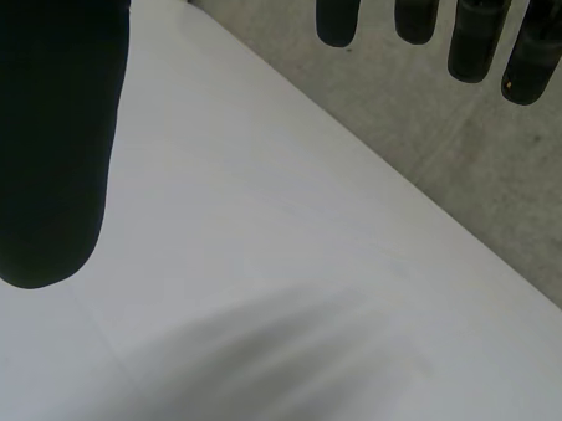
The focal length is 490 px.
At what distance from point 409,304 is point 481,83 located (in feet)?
1.222

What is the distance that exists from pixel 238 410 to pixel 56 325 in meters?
0.099

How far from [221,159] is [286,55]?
1.386 feet

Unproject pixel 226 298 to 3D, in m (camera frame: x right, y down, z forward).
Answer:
(-0.034, 0.056, 0.316)

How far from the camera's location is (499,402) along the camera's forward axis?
14.16 inches

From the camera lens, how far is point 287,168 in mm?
533

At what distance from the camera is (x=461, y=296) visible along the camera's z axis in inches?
18.99

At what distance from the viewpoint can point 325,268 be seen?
40.1 centimetres

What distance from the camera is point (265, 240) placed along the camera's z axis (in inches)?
15.55

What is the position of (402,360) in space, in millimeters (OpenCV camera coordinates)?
(87, 108, 346)

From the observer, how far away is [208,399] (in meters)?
0.250

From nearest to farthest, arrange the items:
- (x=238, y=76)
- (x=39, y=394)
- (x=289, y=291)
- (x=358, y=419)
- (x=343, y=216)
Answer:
(x=39, y=394), (x=358, y=419), (x=289, y=291), (x=343, y=216), (x=238, y=76)

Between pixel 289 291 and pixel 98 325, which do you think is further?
pixel 289 291

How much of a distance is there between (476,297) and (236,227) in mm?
275

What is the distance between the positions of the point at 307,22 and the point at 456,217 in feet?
1.304

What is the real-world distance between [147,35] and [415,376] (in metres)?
0.558

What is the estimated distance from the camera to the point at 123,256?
0.306 metres

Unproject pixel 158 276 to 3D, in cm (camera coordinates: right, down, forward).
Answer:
(-7.4, 4.0, 30.6)

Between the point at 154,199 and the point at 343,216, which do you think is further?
the point at 343,216

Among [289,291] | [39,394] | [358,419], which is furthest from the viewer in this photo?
[289,291]

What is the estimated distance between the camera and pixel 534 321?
0.527 m

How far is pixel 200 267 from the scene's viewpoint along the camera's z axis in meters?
0.330
